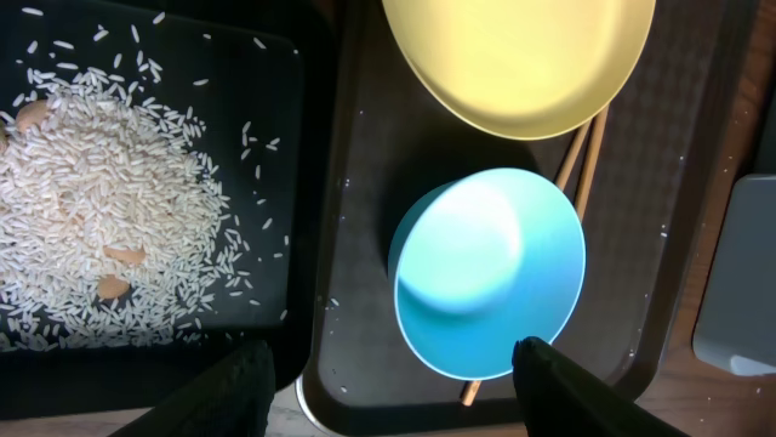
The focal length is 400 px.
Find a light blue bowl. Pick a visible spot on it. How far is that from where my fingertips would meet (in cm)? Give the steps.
Where the fingertips would meet: pixel (387, 358), depth ≈ 9.5 cm
Light blue bowl: pixel (486, 256), depth ≈ 26.1 cm
Ahead = object depth − fingertip depth = 26.1 − 9.5 = 16.6 cm
Right of the fingertips ≈ 6.4 cm
Down from the fingertips ≈ -0.9 cm
Distance = √(ahead² + right² + down²) = √(16.6² + 6.4² + (-0.9)²) = 17.8 cm
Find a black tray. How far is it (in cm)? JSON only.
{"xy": [273, 90], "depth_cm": 20.4}
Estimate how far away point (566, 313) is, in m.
0.24
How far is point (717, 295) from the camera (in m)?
0.34
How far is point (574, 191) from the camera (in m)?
0.28
